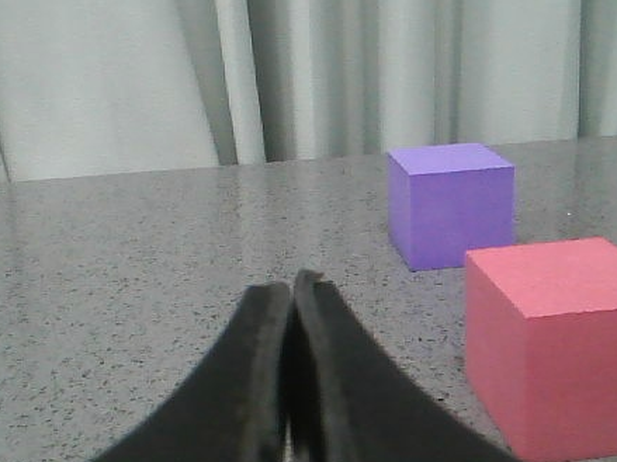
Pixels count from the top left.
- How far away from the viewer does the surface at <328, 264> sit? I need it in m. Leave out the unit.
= 0.429
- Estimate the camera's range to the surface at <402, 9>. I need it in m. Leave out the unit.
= 0.628
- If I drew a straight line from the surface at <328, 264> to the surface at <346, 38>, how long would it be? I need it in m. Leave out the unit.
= 0.316
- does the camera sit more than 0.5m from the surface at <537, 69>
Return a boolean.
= True
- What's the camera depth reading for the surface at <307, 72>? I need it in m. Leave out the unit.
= 0.643
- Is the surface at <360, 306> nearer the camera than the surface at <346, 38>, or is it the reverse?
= surface at <360, 306>
